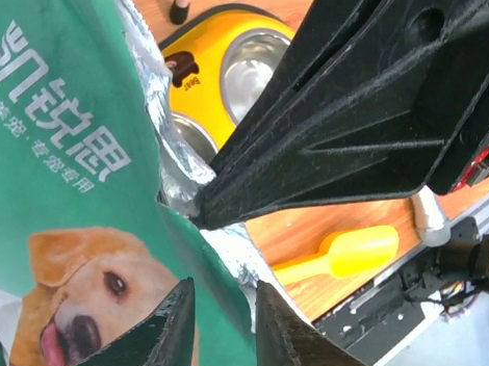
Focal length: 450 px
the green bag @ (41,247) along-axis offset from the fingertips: 4.1 centimetres
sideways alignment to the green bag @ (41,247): left 8.2 centimetres
